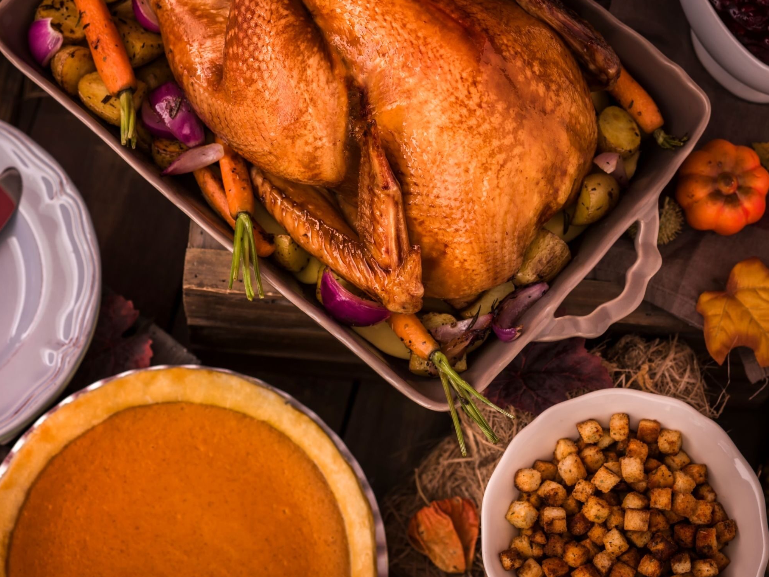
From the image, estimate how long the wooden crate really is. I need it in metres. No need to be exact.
approx. 0.34 m
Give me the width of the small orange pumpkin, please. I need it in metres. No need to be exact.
approx. 0.06 m
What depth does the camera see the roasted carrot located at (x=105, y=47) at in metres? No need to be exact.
approx. 0.70 m
